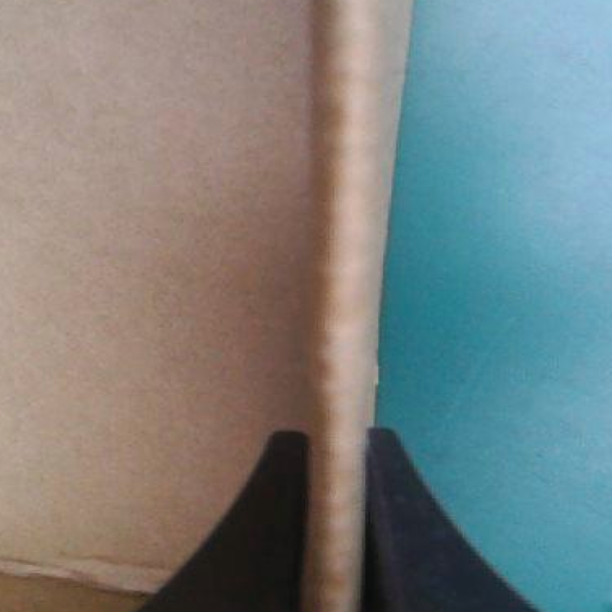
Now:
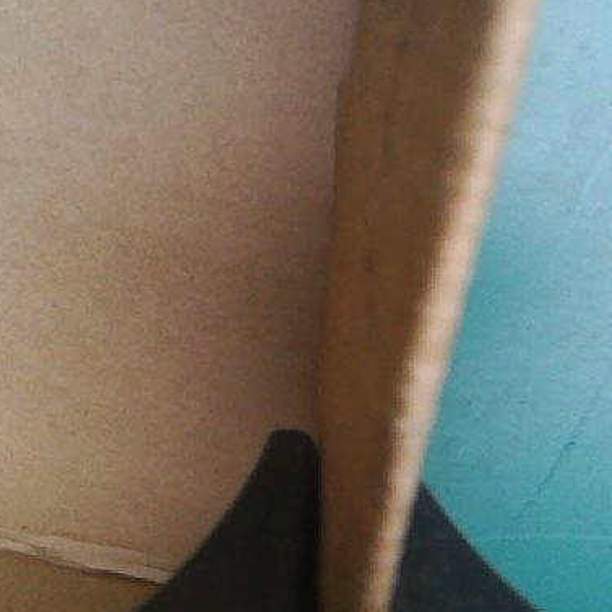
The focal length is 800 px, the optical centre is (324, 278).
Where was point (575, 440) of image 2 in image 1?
hidden
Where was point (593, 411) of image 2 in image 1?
hidden
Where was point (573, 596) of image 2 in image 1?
out of view
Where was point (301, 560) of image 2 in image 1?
on the gripper
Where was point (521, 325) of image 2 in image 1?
hidden
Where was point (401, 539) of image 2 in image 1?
on the gripper
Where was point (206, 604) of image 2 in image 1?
on the gripper
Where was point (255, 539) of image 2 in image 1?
on the gripper
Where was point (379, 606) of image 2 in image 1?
on the gripper
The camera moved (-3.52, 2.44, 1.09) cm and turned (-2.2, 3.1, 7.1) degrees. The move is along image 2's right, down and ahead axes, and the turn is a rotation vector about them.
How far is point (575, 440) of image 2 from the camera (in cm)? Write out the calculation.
Match in image 1: hidden, so can't triangulate
Depth ~ 17.5 cm
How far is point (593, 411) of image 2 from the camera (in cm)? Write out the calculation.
Match in image 1: hidden, so can't triangulate
Depth ~ 17.3 cm
